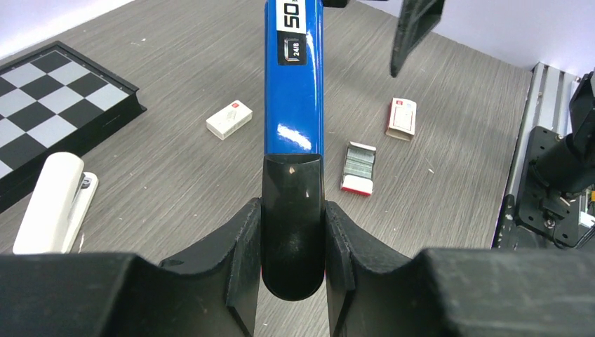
Input: Can you estimate how long the small white staple box @ (234, 115) is? (Unit: centimeters) Use a full sentence.
Output: Taking its longest dimension, the small white staple box @ (234, 115) measures about 5.9 cm.
Input: the depth at the checkerboard? (Unit: centimeters) Use a full sentence.
Output: From where the picture was taken, the checkerboard is about 36.3 cm away.
Input: Could you tell me how far apart the small white staple box @ (234, 115) and the checkerboard @ (64, 97) really are? (Unit: centimeters) Use a full sentence.
Output: Measured in 3D, the distance from the small white staple box @ (234, 115) to the checkerboard @ (64, 97) is 20.3 cm.
Input: In this image, is the small white staple box @ (234, 115) narrower than 4.8 cm?
Output: yes
Input: I'd like the distance from the camera to the small white staple box @ (234, 115). (Unit: centimeters) Use a full sentence.
Output: The small white staple box @ (234, 115) sits 40.5 cm from the camera.
